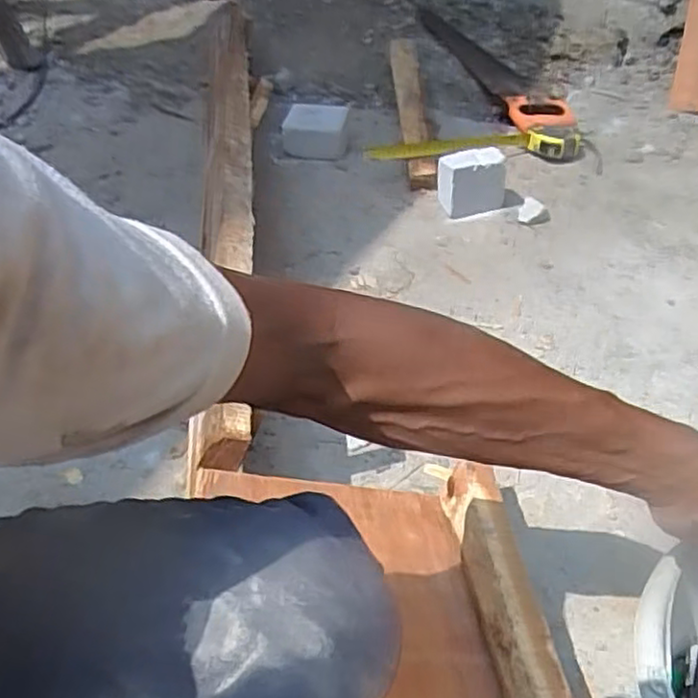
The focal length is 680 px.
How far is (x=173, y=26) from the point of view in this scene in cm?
184.4

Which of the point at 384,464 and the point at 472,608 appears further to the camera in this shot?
the point at 384,464

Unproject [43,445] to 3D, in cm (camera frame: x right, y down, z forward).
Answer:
(-11.2, 3.7, 27.8)

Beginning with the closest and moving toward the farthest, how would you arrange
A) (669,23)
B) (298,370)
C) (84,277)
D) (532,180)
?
(84,277), (298,370), (532,180), (669,23)

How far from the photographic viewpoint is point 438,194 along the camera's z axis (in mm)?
1191

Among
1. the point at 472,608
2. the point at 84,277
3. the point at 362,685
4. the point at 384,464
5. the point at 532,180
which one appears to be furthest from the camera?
the point at 532,180

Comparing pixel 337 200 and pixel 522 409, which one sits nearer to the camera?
pixel 522 409

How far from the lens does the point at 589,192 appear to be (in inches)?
48.86

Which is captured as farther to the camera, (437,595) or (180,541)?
(437,595)

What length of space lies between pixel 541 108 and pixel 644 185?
0.308 m

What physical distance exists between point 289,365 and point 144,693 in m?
0.155

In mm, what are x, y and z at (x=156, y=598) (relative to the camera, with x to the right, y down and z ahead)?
(-76, 102, 289)

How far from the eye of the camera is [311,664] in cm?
26.6

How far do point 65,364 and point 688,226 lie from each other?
1.134 metres

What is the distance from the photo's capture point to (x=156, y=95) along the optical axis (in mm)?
1615

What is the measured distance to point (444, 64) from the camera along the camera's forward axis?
1.605 m

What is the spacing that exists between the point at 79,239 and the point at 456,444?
23.0 centimetres

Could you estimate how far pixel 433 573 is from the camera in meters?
0.647

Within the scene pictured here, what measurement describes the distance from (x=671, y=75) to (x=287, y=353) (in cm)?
154.5

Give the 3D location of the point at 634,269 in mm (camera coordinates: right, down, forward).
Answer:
(465, -129, 1046)

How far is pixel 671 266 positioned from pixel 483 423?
822 mm

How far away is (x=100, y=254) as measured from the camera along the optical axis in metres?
0.254

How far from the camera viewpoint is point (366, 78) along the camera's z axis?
5.246 ft
